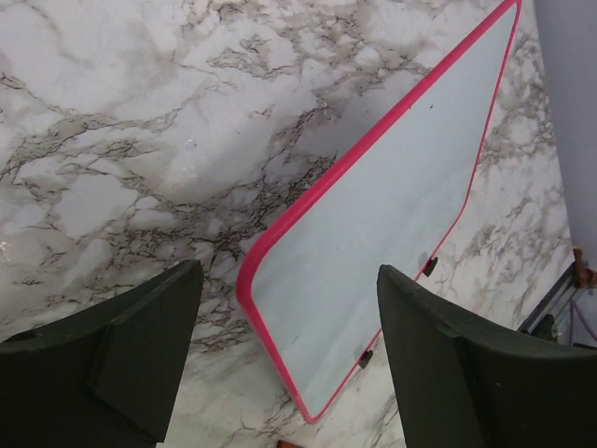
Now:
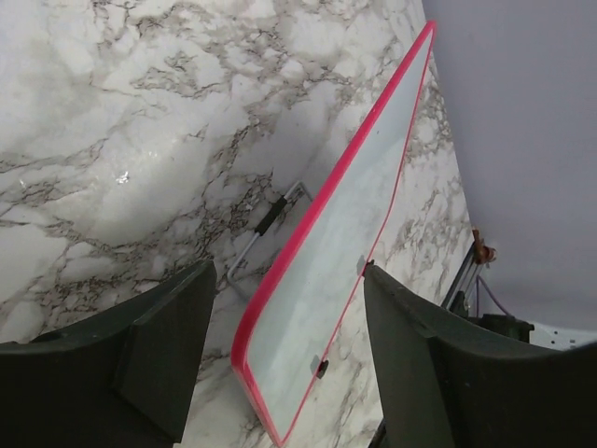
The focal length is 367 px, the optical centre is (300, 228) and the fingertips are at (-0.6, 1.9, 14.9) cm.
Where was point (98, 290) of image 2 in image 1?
[158, 240]
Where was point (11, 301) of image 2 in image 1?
[89, 236]
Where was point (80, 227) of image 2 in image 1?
[150, 183]
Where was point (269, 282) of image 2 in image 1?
[272, 232]
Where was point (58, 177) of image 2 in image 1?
[136, 138]
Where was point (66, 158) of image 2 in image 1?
[145, 122]
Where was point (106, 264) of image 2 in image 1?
[168, 219]
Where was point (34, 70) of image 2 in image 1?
[127, 46]
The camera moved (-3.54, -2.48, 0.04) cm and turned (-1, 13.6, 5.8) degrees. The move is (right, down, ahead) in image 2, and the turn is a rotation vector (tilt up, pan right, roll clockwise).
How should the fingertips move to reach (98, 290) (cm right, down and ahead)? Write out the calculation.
In image 1: (158, 240)
Lens distortion: small
Corrected for the turn = (158, 240) rotated by (1, -13.6, -5.8) degrees = (48, 256)
Disparity in x = 48 − 98 = -50 px
Pixels from centre = 48 − 300 = -252 px
Depth = (focal length × move right − pixels from centre × move ahead) / disparity = (367 × (-3.54) − (-252) × 0.04) / (-50) = (-1299.18 − (-10.08)) / (-50) = -1289.1 / (-50) = 25.8 cm
Right of the camera ≈ -14.4 cm
Down from the camera ≈ 4.4 cm
Offset = (right, down, depth) − fingertips = (-14.4, 4.4, 25.8) − (-0.6, 1.9, 14.9) = (-13.8, 2.5, 10.9) cm
Between the fingers? no
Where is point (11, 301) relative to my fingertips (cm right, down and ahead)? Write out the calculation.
In image 1: (89, 236)
Lens distortion: small
Corrected for the turn = (89, 236) rotated by (1, -13.6, -5.8) degrees = (-46, 261)
Disparity in x = -46 − 11 = -57 px
Pixels from centre = -46 − 300 = -346 px
Depth = (focal length × move right − pixels from centre × move ahead) / disparity = (367 × (-3.54) − (-346) × 0.04) / (-57) = (-1299.18 − (-13.84)) / (-57) = -1285.34 / (-57) = 22.5 cm
Right of the camera ≈ -18.0 cm
Down from the camera ≈ 4.5 cm
Offset = (right, down, depth) − fingertips = (-18.0, 4.5, 22.5) − (-0.6, 1.9, 14.9) = (-17.4, 2.6, 7.6) cm
Between the fingers? no
